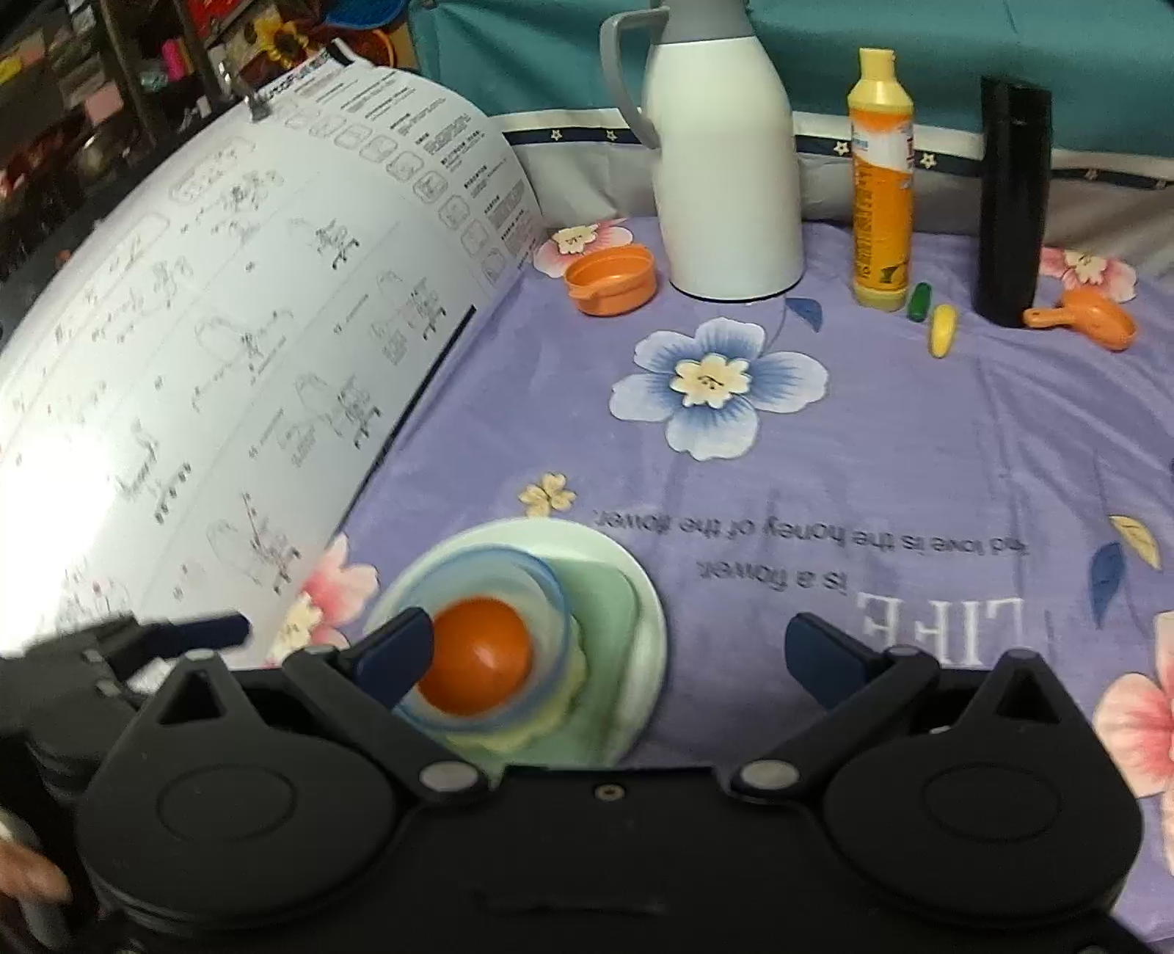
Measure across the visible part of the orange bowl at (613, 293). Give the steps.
True span ≈ 8.7 cm
Opposite edges: (567, 290), (655, 274)
Span in the image = √((655 - 567)² + (290 - 274)²) = 89 px
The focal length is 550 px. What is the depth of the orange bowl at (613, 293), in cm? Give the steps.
Depth = focal length · true span / span in the image = 550 · 8.7 / 89 = 53.8 cm
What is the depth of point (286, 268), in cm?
41.1
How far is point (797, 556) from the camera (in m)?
0.30
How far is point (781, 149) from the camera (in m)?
0.40
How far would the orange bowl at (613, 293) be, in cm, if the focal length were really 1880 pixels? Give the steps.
Depth = focal length · true span / span in the image = 1880 · 8.7 / 89 = 183.8 cm
